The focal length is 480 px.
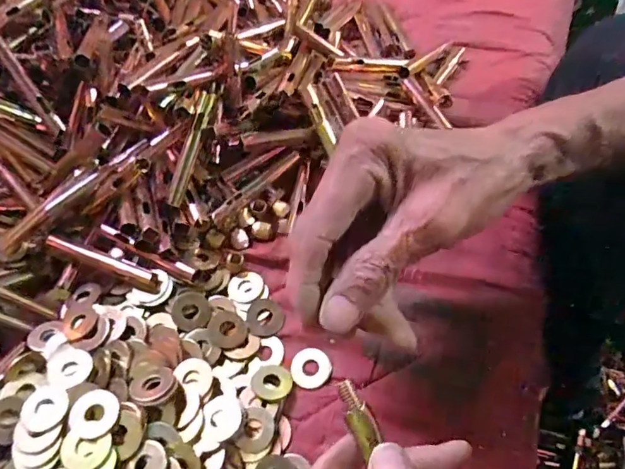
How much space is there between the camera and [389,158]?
0.710ft

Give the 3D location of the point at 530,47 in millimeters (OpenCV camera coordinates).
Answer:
(200, -172, 443)

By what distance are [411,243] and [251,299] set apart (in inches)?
5.81

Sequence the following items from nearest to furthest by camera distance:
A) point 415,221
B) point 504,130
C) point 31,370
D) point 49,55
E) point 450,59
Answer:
point 415,221, point 504,130, point 31,370, point 49,55, point 450,59

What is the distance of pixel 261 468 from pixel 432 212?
6.65 inches

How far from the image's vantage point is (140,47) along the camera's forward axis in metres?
0.381

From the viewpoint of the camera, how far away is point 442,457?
216 millimetres

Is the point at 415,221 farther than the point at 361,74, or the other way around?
the point at 361,74

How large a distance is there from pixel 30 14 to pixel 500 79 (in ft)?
1.231

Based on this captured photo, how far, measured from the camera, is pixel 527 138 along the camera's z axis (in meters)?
0.235

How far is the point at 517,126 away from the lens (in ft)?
0.784

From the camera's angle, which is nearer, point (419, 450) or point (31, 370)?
point (419, 450)

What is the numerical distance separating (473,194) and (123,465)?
221mm

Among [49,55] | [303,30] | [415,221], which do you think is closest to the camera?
[415,221]

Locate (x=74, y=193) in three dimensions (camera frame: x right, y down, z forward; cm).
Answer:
(-16.6, -2.8, 33.7)

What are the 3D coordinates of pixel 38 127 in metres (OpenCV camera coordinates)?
(-0.205, -0.080, 0.361)

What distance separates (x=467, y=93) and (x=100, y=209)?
1.000 ft

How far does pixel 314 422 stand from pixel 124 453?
0.337 feet

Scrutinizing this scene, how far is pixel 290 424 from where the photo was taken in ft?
0.927

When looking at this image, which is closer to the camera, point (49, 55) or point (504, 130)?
point (504, 130)

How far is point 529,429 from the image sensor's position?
282 millimetres

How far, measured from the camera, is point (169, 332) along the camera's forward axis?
30.3cm

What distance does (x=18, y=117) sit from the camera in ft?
1.155
